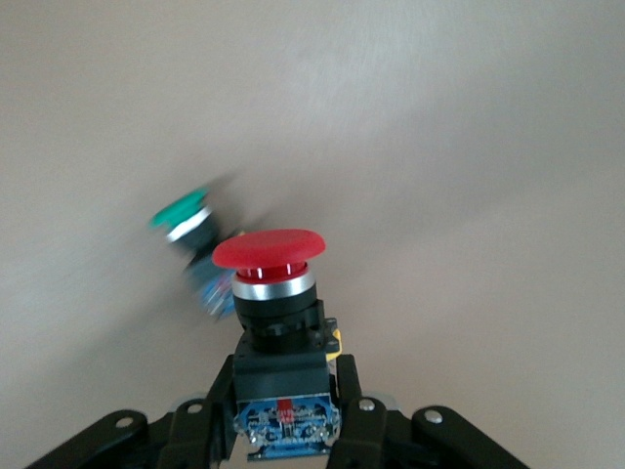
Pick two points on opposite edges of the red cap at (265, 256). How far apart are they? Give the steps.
Real span ≈ 3.9 cm
Opposite edges: (213, 259), (318, 254)
Apparent span = √((318 − 213)² + (259 − 254)²) = 105 px
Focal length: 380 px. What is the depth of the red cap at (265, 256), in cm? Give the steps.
Distance = focal length × real span / apparent span = 380 × 3.9 / 105 = 14.1 cm
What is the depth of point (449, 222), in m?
0.28
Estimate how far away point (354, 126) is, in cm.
25.9
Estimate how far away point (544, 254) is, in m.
0.29
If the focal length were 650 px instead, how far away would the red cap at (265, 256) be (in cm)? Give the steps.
Distance = focal length × real span / apparent span = 650 × 3.9 / 105 = 24.1 cm
